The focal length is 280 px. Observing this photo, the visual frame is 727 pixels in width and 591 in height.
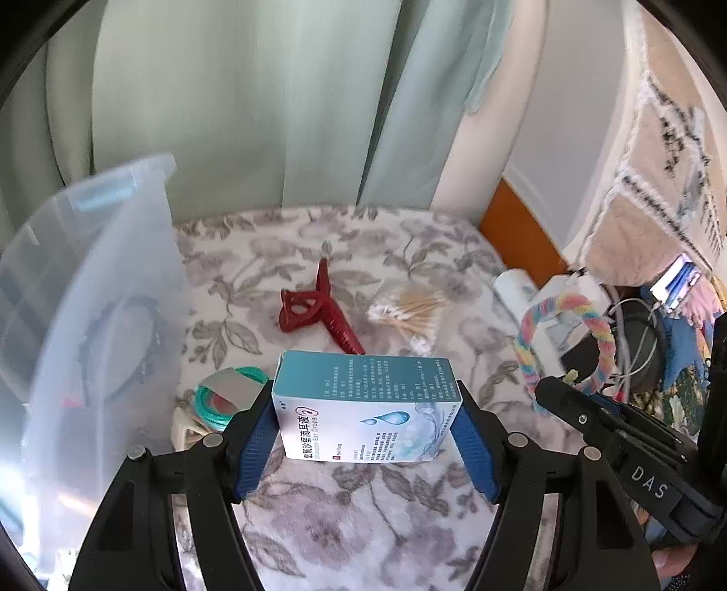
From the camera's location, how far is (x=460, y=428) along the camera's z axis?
0.095m

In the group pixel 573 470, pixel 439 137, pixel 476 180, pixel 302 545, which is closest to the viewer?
pixel 573 470

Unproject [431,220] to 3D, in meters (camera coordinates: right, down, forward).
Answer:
(0.114, -0.147, 0.418)

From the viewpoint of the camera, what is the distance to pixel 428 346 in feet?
0.832

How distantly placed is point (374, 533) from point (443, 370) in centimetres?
15.5

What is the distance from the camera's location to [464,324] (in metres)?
0.296

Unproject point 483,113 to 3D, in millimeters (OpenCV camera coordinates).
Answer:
(179, -290, 299)

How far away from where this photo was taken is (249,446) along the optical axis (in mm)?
77

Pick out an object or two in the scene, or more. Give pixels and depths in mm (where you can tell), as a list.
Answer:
- counter (346, 514): 170 mm
- clear plastic container (91, 291)

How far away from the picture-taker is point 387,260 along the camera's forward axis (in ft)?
1.127

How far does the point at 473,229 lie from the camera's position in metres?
0.424

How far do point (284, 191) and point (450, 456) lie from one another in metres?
0.362

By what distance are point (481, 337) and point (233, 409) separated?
25.4 centimetres

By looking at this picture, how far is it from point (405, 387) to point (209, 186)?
354 mm

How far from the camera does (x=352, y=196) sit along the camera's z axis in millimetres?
374

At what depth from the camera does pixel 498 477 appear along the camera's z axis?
2.48 inches

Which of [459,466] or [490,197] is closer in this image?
[459,466]

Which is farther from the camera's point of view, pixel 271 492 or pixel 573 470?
pixel 271 492
